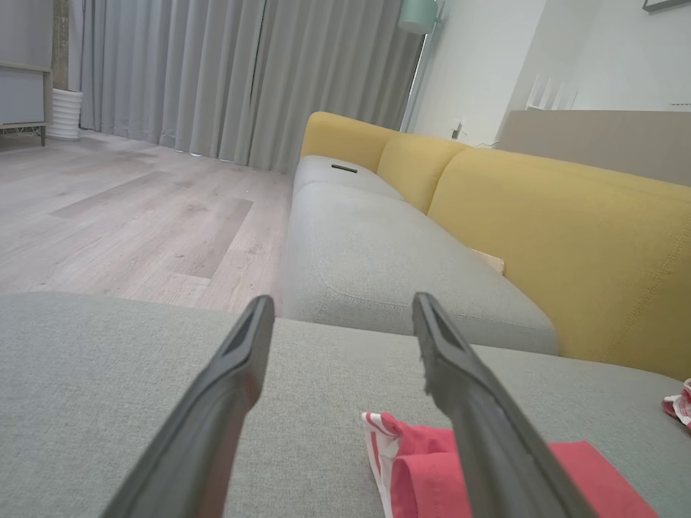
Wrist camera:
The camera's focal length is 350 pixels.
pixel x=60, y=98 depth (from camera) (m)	2.5
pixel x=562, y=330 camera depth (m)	0.8
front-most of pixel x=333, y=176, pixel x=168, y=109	pixel x=333, y=176
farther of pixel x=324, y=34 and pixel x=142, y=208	pixel x=324, y=34
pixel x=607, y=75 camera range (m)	1.6
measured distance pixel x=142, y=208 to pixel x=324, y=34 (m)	2.6
